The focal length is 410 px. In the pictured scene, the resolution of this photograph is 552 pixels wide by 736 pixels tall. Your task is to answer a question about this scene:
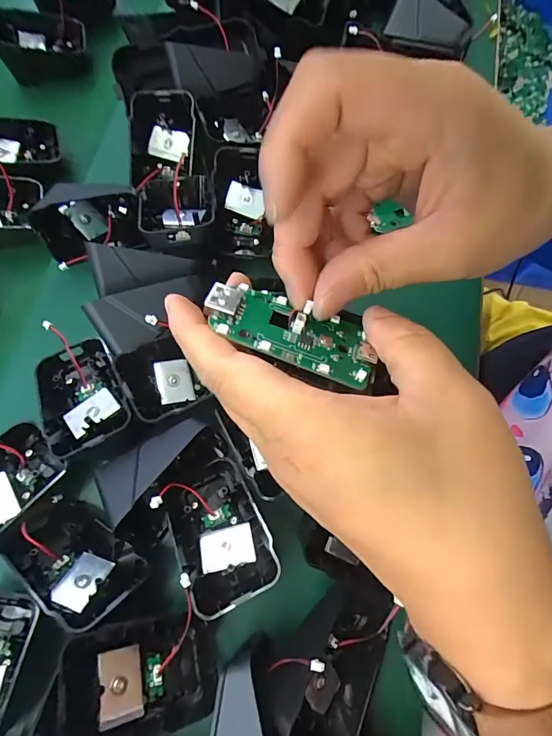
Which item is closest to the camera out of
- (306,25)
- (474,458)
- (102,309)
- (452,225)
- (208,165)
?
(474,458)

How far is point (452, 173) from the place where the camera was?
0.413ft

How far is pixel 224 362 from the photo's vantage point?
0.13m

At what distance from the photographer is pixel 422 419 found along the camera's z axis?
11.9 cm

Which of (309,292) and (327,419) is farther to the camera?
(309,292)

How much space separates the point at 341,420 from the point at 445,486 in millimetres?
32

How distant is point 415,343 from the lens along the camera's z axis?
13.8cm

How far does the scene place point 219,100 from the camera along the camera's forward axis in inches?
11.52

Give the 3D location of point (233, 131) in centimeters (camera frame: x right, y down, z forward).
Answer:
(-3.0, -16.9, 29.5)

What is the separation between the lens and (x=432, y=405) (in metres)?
0.12

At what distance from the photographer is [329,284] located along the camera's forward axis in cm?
14.6

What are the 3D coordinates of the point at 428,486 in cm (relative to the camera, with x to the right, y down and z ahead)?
(4.1, 3.2, 11.0)

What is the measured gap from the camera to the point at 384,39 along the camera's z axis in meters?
0.31

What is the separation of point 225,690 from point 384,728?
0.254ft

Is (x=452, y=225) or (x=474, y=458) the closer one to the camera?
(x=474, y=458)

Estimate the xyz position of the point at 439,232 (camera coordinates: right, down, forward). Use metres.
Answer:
(0.055, -0.046, 0.140)

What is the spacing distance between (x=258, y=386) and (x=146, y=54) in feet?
0.98

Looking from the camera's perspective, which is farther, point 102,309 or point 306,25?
point 306,25

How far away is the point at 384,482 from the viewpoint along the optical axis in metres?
0.11

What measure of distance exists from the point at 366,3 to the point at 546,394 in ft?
1.10

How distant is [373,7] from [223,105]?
0.17 metres

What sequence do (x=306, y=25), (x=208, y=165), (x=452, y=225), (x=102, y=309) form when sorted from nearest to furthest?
(x=452, y=225) < (x=102, y=309) < (x=208, y=165) < (x=306, y=25)

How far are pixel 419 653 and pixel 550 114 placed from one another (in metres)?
0.84
